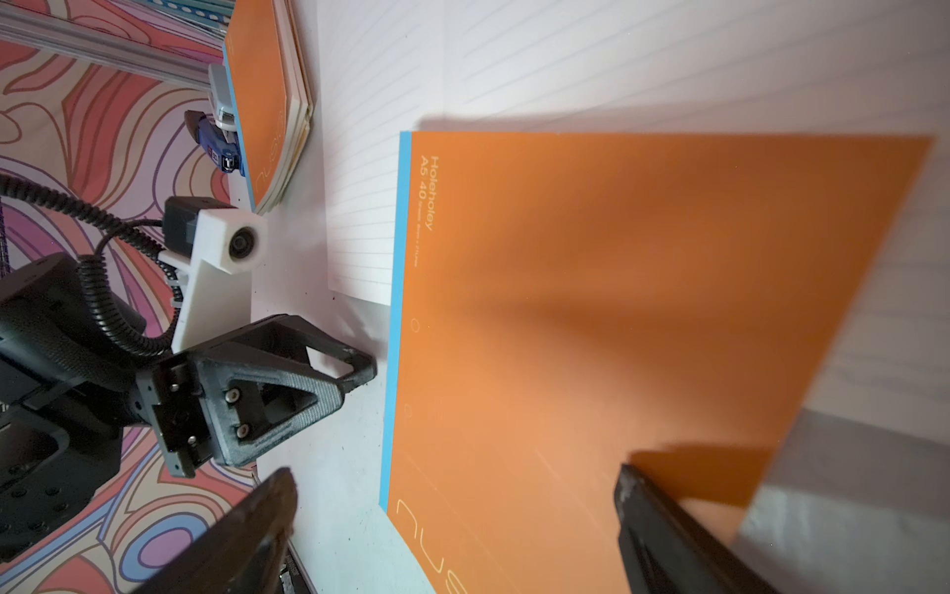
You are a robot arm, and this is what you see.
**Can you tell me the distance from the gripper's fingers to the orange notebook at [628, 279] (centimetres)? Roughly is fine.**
7 centimetres from the fingertips.

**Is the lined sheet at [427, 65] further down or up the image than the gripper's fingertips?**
The lined sheet at [427, 65] is further up in the image.

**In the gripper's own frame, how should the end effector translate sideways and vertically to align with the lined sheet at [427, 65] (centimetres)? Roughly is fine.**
Go 2 centimetres to the left and 11 centimetres up.

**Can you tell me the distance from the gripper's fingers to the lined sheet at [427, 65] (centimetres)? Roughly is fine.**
16 centimetres from the fingertips.

